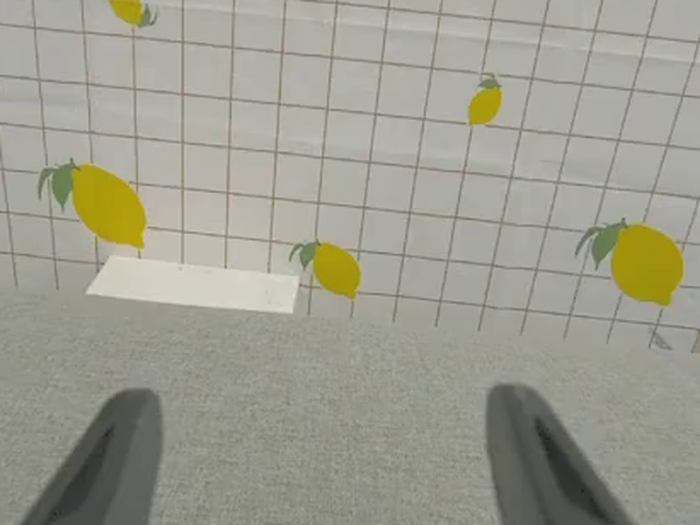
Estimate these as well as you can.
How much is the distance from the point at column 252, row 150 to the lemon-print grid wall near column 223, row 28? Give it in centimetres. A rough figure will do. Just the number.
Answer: 13
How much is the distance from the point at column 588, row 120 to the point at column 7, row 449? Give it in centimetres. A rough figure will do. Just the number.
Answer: 72
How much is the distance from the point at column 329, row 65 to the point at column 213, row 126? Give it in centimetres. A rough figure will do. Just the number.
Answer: 14
